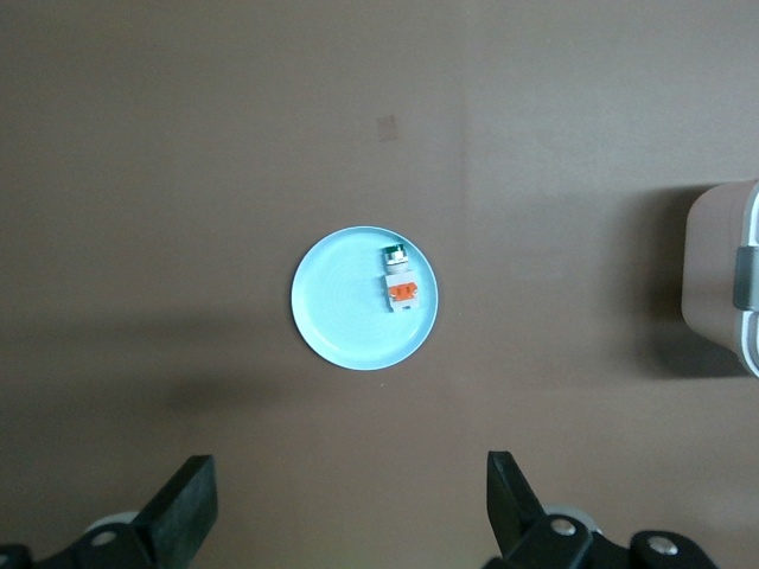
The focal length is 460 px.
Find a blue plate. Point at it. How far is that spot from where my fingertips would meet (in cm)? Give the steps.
Where the fingertips would meet: pixel (354, 463), depth ~ 16.4 cm
Blue plate: pixel (346, 320), depth ~ 59.6 cm
Ahead = object depth - fingertip depth = 59.6 - 16.4 = 43.2 cm
Right of the fingertips ~ -3.7 cm
Down from the fingertips ~ -2.2 cm
Straight-line distance = sqrt(ahead**2 + right**2 + down**2) = sqrt(43.2**2 + (-3.7)**2 + (-2.2)**2) = 43.4 cm
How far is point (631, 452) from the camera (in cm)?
63.4
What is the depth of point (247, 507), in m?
0.634
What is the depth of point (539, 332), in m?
0.607
